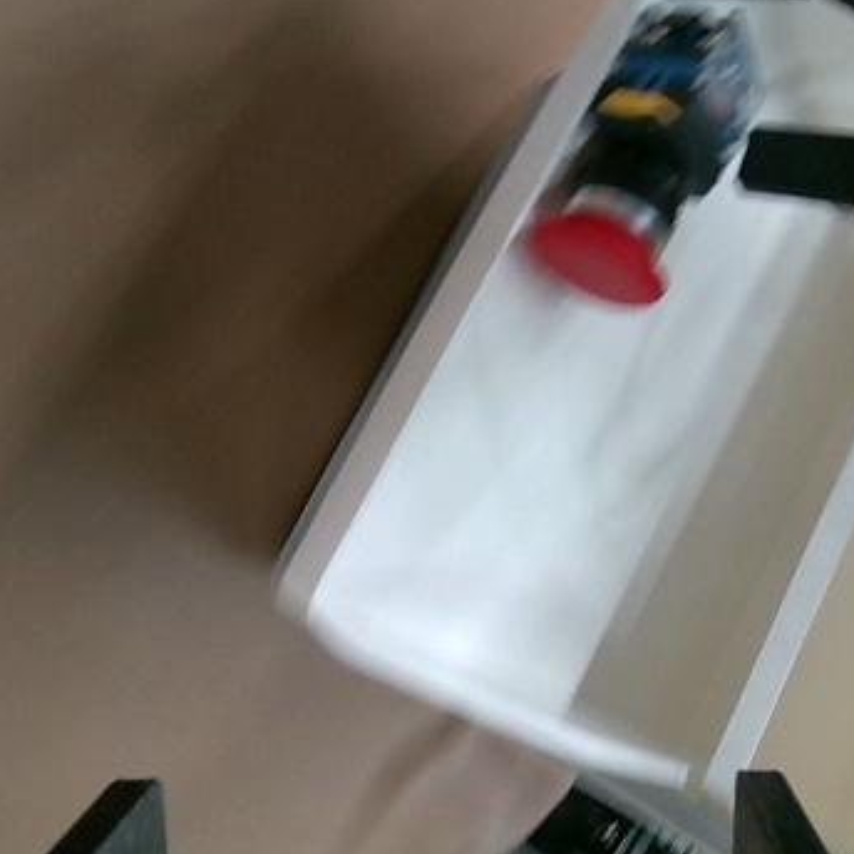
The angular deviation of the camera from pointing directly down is 54 deg.
